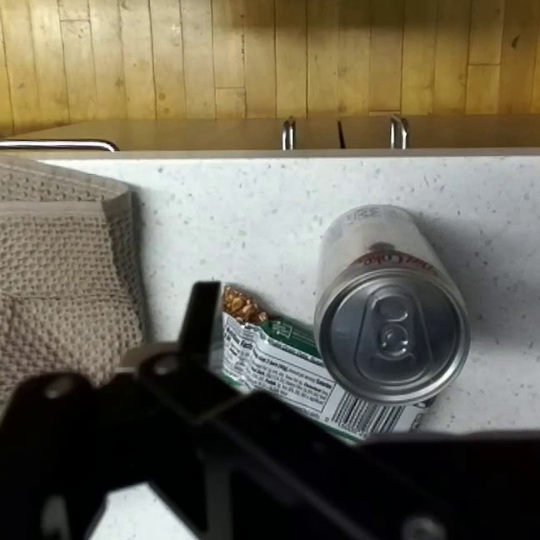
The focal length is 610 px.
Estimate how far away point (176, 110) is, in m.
1.245
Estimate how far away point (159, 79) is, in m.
1.229
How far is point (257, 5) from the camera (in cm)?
115.8
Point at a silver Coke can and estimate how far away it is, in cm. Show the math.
Location: (390, 309)
Edges: (317, 304), (463, 304)
Apparent span = 463 − 317 = 146 px
Actual span ≈ 5.4 cm
Distance = focal length × actual span ÷ apparent span = 610 × 5.4 ÷ 146 = 22.6 cm
